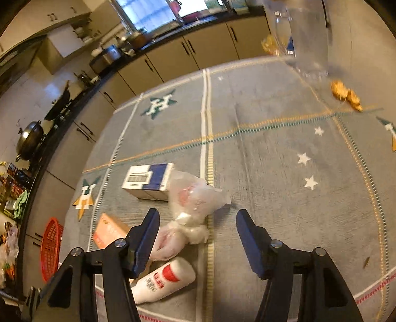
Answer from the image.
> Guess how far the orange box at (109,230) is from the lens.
~17.0 cm
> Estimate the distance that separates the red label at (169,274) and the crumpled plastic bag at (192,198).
~7.4 cm
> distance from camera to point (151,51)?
~111.0 cm
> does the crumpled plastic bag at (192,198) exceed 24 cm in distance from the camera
No
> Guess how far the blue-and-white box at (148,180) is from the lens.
~17.9 cm
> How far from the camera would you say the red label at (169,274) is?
~11.4 cm
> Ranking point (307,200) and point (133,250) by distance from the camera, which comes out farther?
Point (307,200)
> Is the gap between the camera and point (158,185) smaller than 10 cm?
No
